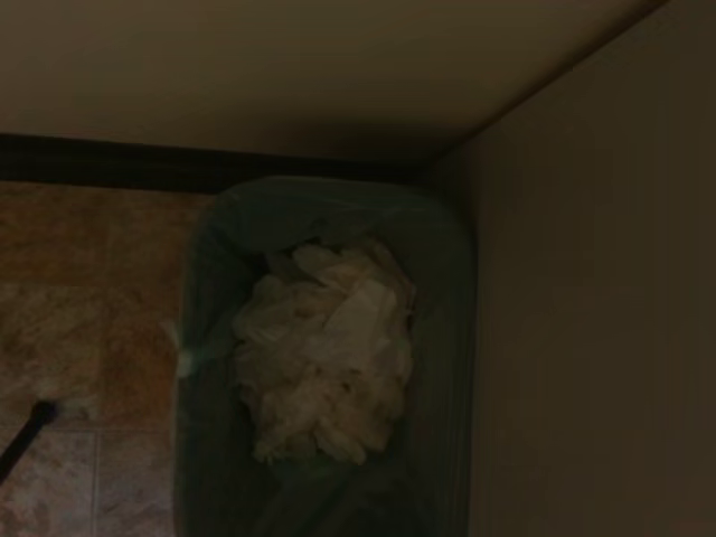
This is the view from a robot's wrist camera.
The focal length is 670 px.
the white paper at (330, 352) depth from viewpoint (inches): 33
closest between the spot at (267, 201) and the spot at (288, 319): spot at (267, 201)
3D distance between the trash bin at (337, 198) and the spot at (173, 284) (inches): 20
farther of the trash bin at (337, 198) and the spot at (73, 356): spot at (73, 356)
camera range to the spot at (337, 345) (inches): 33
